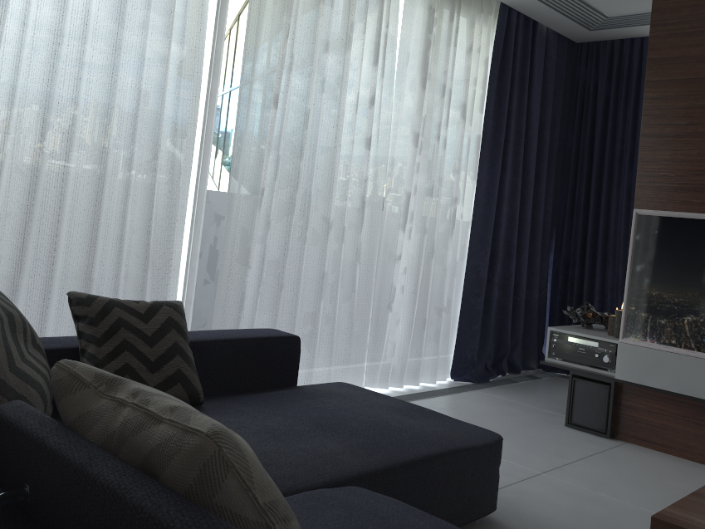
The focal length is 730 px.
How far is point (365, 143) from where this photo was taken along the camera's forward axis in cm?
401

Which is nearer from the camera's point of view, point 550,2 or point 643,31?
point 550,2

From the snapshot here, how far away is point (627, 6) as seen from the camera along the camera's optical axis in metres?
4.60

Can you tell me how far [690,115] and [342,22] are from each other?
1862mm

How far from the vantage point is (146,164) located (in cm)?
313

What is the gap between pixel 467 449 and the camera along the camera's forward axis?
2469mm

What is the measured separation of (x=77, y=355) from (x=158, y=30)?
59.0 inches

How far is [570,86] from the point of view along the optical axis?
18.5ft

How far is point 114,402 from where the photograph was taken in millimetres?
1179

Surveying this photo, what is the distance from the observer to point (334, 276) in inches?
158

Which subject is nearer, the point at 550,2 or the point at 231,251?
the point at 231,251

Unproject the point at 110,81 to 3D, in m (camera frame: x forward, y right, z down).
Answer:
(2.92, -0.98, -0.74)

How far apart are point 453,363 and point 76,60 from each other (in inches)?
123

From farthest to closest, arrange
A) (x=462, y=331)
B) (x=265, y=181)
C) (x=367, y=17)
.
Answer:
(x=462, y=331), (x=367, y=17), (x=265, y=181)

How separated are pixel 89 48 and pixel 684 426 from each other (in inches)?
129

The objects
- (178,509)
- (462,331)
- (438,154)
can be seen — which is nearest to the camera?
(178,509)

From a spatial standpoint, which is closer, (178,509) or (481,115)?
(178,509)

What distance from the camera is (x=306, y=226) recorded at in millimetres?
3786

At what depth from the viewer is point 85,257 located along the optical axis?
2.97m

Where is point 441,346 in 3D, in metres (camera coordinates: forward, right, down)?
(4.85, 0.58, 0.53)

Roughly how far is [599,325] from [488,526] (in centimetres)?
228

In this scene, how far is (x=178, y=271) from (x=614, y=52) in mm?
3809

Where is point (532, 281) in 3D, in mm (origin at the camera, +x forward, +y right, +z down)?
(5514, 1341, 125)
